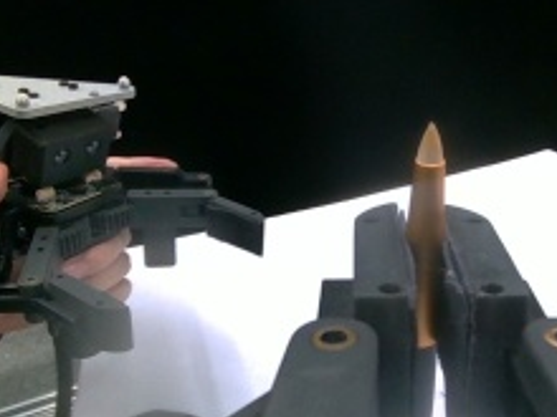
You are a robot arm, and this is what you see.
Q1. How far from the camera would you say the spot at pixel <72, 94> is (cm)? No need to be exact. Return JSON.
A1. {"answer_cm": 29}

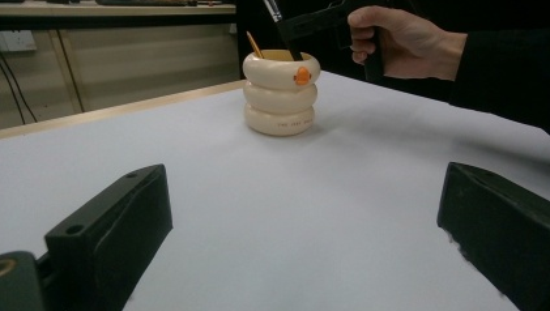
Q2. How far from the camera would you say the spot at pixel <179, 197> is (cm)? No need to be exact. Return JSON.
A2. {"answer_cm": 26}

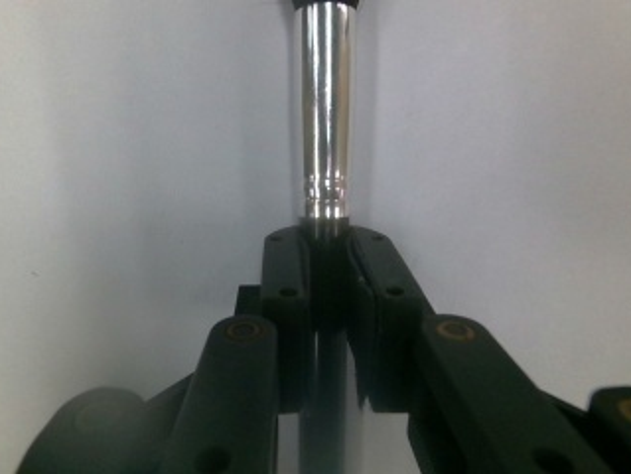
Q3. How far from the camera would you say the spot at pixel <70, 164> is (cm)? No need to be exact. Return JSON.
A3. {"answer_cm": 11}

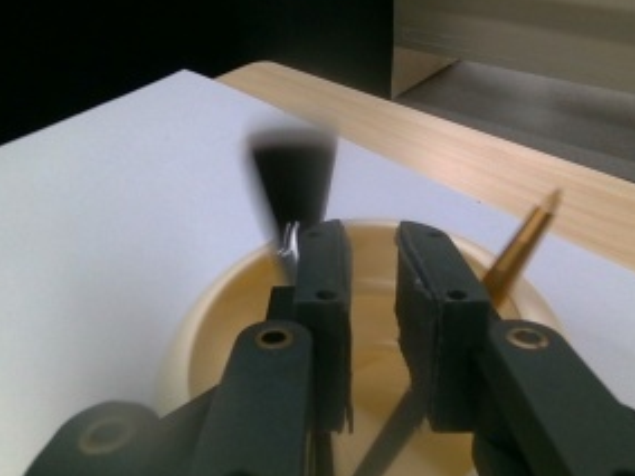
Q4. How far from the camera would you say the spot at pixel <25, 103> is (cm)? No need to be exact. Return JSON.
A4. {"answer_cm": 82}

